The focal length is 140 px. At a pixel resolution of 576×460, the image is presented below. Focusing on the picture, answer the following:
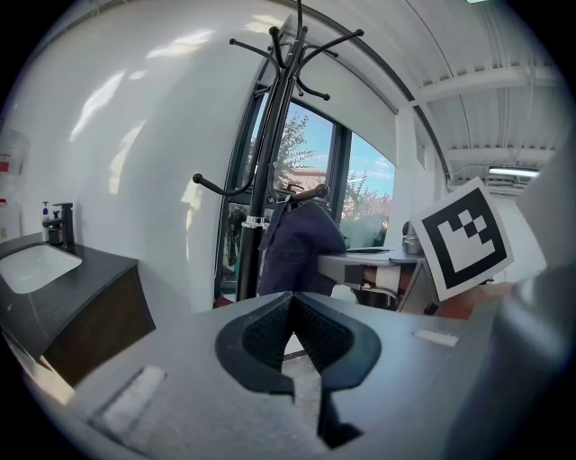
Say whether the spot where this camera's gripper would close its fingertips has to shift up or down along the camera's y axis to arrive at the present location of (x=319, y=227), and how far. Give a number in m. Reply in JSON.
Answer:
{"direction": "up", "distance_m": 0.054}

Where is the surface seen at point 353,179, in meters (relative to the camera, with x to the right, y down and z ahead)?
(0.527, -0.407, 1.023)

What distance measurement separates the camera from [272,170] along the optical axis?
24.6 centimetres

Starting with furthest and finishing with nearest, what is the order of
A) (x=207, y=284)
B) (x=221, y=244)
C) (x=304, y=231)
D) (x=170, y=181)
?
(x=221, y=244) > (x=207, y=284) > (x=170, y=181) > (x=304, y=231)

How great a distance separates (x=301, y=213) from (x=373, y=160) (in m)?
1.342

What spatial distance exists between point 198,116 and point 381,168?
148.1 cm

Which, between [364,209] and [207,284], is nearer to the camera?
[207,284]

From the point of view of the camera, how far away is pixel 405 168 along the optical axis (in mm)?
1128

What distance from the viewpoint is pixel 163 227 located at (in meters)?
0.375

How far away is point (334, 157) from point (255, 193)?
3.068 feet

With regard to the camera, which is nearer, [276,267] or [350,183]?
[276,267]

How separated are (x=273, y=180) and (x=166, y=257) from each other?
0.482 meters

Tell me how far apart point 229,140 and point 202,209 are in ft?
0.891

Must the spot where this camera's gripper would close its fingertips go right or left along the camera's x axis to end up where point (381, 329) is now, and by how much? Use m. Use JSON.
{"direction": "right", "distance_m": 0.036}

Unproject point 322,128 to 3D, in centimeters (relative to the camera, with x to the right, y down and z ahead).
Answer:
(25.9, -77.6, 90.2)

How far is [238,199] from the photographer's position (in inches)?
28.66

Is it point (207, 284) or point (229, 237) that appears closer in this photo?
point (207, 284)

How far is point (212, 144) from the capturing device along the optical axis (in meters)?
0.404

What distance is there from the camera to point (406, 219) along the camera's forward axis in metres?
1.141

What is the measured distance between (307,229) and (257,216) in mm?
126

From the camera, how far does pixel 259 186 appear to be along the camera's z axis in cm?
25.0

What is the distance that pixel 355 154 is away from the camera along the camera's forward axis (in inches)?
38.91

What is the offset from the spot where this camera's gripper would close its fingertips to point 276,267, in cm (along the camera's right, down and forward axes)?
(-2.4, -0.2, 6.3)

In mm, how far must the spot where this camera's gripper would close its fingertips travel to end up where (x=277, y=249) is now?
72

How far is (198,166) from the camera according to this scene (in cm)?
39.8

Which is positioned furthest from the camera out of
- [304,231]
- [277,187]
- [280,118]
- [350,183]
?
[350,183]

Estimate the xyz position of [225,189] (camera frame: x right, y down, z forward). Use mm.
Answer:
(-324, -201, 640)
